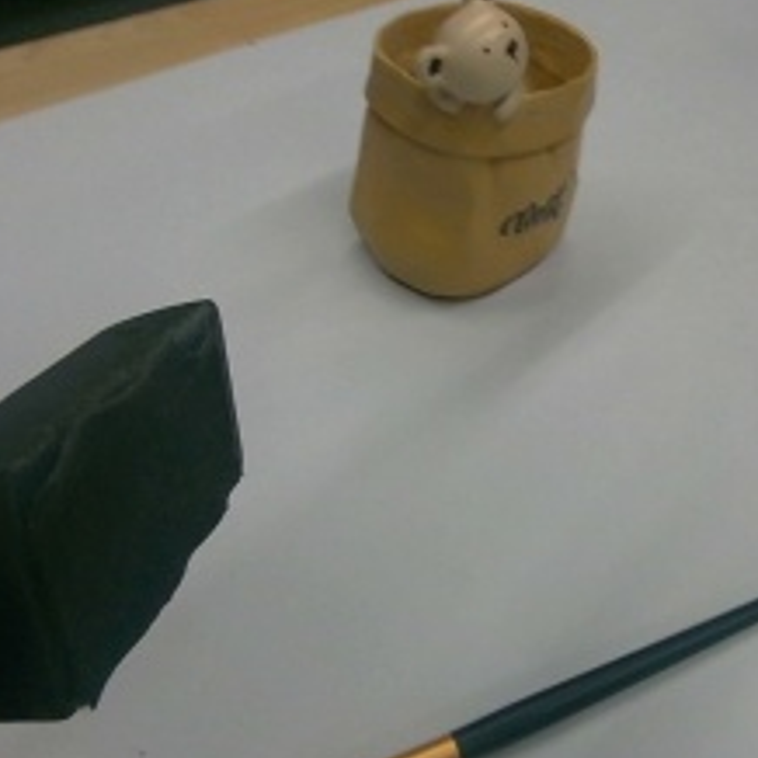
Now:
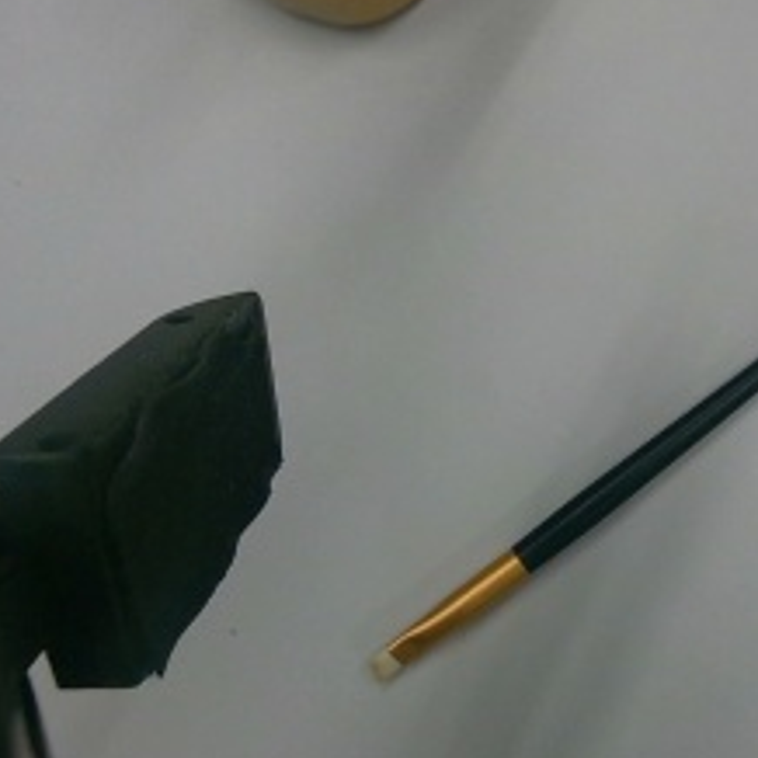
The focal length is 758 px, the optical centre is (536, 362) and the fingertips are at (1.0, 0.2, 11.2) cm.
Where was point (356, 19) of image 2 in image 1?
[439, 291]
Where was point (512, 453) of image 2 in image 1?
[473, 644]
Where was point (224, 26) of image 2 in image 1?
[336, 272]
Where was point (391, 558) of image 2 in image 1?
[328, 715]
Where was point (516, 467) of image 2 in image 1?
[473, 658]
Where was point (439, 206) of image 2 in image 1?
[464, 432]
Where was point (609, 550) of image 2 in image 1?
out of view
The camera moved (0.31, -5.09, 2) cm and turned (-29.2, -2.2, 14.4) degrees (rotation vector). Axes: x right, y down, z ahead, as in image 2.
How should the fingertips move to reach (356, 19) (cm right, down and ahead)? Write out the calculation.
Same point in image 1: (439, 291)
Lens distortion: small
Corrected for the turn = (439, 291) rotated by (29.2, 2.2, -14.4) degrees = (380, -122)
Shift in y = -122 - 19 = -141 px
Pixels from centre = -122 - 362 = -484 px
Depth = (focal length * move down - pixels from centre * move ahead) / shift = (758 * (-5.09) - (-484) * 2) / (-141) = (-3858.22 - (-968)) / (-141) = -2890.22 / (-141) = 20.5 cm
Right of the camera = (x - centre x) * depth / focal length = (356 - 536) * 20.5 / 758 = -4.9 cm
Down from the camera = (y - centre y) * depth / focal length = (19 - 362) * 20.5 / 758 = -9.3 cm
Offset = (right, down, depth) - fingertips = (-4.9, -9.3, 20.5) - (1.0, 0.2, 11.2) = (-5.9, -9.5, 9.3) cm
Would the fingertips close on that exact spot? no
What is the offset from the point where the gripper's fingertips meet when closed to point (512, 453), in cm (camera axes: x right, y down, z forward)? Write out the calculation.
Same point in image 1: (473, 644)
Lens distortion: small
Corrected for the turn = (473, 644) rotated by (29.2, 2.2, -14.4) degrees = (526, 251)
Shift in y = 251 - 453 = -202 px
Pixels from centre = 251 - 362 = -111 px
Depth = (focal length * move down - pixels from centre * move ahead) / shift = (758 * (-5.09) - (-111) * 2) / (-202) = (-3858.22 - (-222)) / (-202) = -3636.22 / (-202) = 18.0 cm
Right of the camera = (x - centre x) * depth / focal length = (512 - 536) * 18.0 / 758 = -0.6 cm
Down from the camera = (y - centre y) * depth / focal length = (453 - 362) * 18.0 / 758 = 2.2 cm
Offset = (right, down, depth) - fingertips = (-0.6, 2.2, 18.0) - (1.0, 0.2, 11.2) = (-1.6, 2.0, 6.8) cm
Would the fingertips close on that exact spot? no
